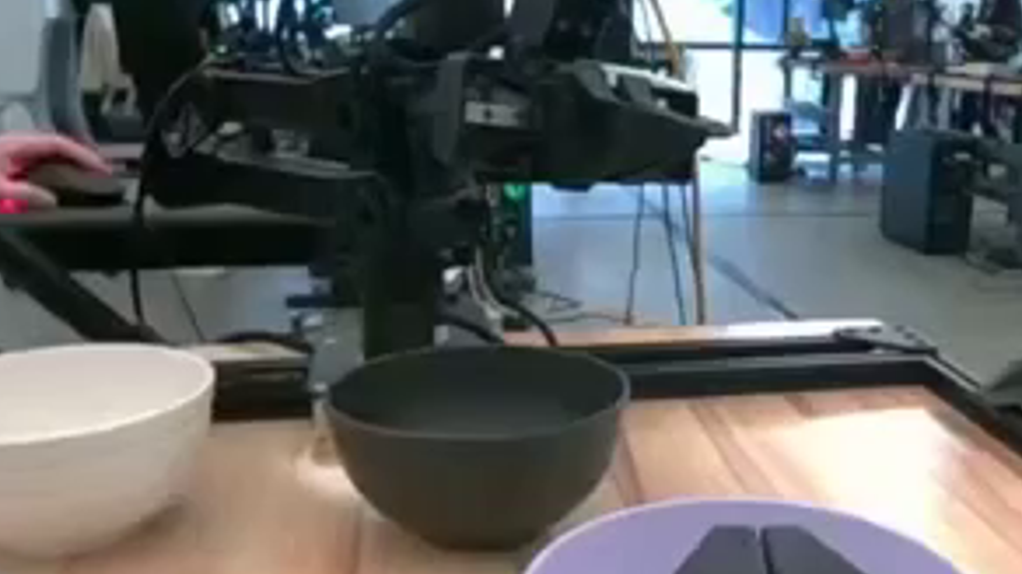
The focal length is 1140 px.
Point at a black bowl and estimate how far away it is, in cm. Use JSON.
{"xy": [505, 456], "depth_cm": 50.9}
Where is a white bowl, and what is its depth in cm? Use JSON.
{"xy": [29, 491], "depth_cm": 50.1}
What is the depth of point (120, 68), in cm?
320.8
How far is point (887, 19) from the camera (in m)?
5.273
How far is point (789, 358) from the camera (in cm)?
83.0
